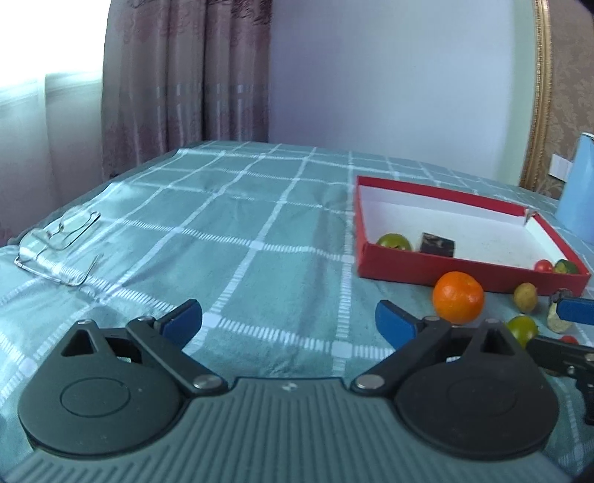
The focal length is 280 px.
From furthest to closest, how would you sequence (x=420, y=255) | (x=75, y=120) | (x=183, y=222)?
1. (x=75, y=120)
2. (x=183, y=222)
3. (x=420, y=255)

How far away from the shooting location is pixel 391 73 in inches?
37.59

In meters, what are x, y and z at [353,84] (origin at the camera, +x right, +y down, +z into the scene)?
(0.276, -0.655, 1.046)

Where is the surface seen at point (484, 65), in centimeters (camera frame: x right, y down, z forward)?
(78.8, -68.8, 74.7)

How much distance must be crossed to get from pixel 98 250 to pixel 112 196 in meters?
0.160

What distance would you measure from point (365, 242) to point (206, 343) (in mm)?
140

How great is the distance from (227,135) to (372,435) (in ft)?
3.630

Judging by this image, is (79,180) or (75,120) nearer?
(75,120)

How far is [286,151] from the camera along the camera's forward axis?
616 mm

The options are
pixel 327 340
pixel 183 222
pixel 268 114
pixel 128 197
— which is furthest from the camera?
pixel 268 114

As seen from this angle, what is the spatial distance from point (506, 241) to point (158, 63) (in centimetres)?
97.5

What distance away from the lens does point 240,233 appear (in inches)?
11.08

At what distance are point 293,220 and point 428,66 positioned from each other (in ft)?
3.413

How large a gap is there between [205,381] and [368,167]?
53.9cm

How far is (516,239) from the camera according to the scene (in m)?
0.301

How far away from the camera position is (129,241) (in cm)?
25.4

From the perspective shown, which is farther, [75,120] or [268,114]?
[268,114]

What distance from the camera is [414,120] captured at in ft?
3.293

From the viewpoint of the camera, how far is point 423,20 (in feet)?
2.557

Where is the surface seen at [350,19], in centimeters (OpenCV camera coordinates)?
(26.5, -93.6, 90.9)

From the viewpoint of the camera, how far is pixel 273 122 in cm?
128.9

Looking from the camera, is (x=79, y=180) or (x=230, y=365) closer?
(x=230, y=365)

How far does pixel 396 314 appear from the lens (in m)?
0.112
